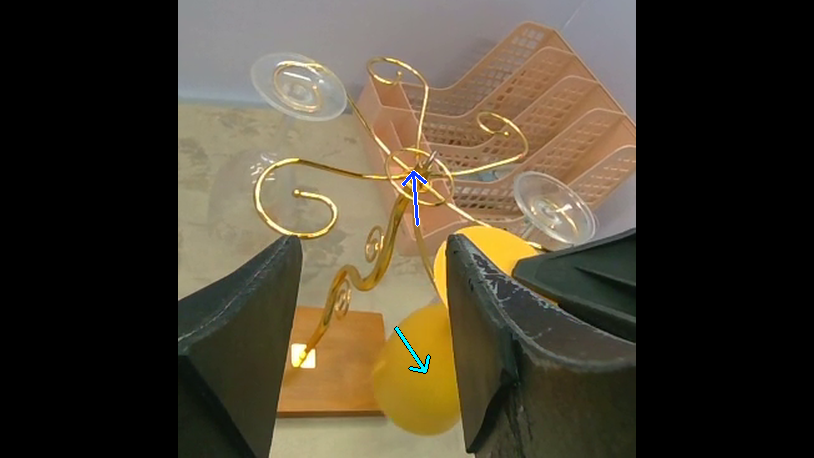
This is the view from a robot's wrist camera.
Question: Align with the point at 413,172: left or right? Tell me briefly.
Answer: Easy: right.

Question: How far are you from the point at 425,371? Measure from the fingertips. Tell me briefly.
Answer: approx 17 centimeters

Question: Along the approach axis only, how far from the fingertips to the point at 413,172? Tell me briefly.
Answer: 16 centimeters in the pointing direction.

